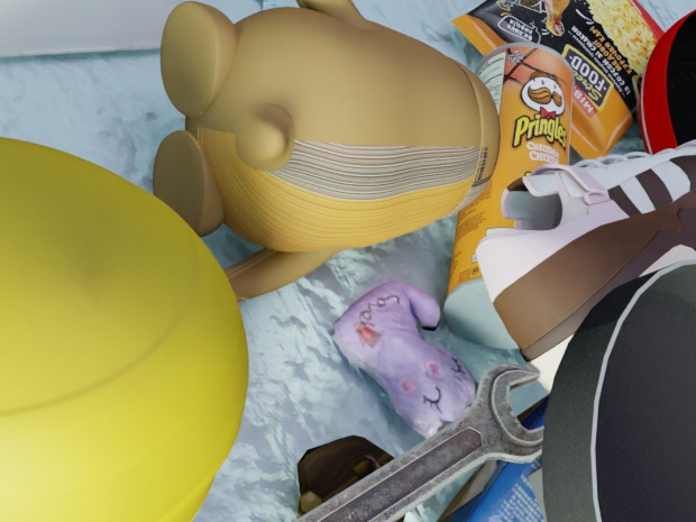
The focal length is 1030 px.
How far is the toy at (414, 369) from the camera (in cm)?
62.9
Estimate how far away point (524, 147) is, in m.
0.672
